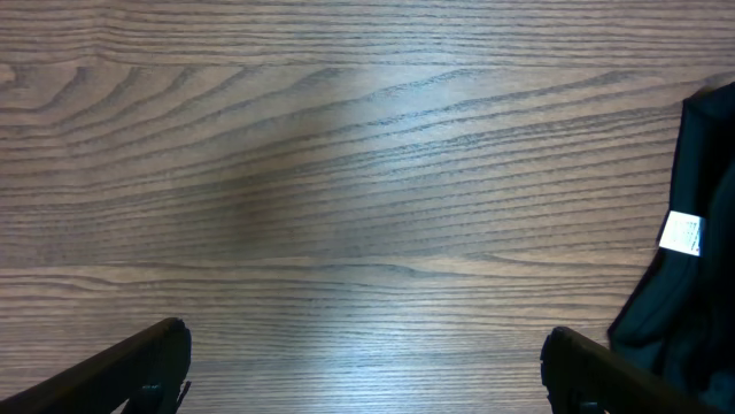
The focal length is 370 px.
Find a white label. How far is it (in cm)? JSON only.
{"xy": [685, 224], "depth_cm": 25.7}
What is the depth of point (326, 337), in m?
0.258
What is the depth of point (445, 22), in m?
0.224
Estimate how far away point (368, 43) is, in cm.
22.3
